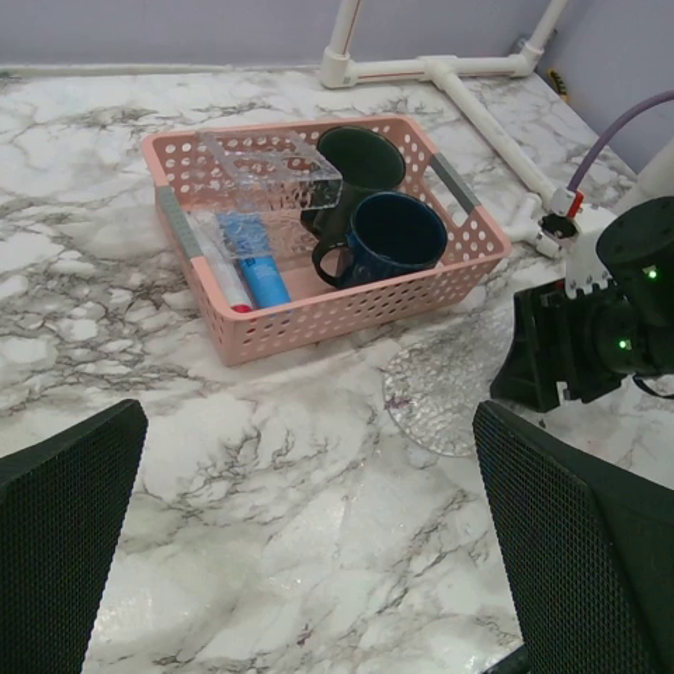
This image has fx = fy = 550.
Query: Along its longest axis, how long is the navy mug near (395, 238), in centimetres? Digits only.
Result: 12.2
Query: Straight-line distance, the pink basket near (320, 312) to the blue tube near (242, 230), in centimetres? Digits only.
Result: 13.5
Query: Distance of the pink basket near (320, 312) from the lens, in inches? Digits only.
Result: 17.7
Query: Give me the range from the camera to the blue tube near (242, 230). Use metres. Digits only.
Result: 0.523
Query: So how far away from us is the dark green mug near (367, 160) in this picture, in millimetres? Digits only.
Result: 560
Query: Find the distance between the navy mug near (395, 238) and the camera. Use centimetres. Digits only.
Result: 53.6
